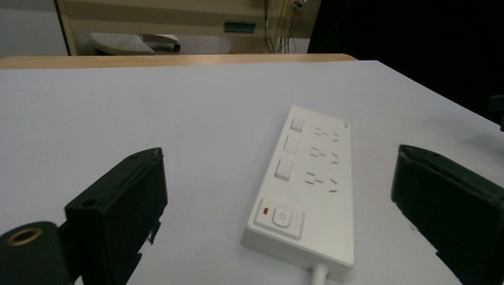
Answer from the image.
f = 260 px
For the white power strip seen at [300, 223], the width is 8.4 cm.
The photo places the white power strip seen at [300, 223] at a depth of 20.6 cm.
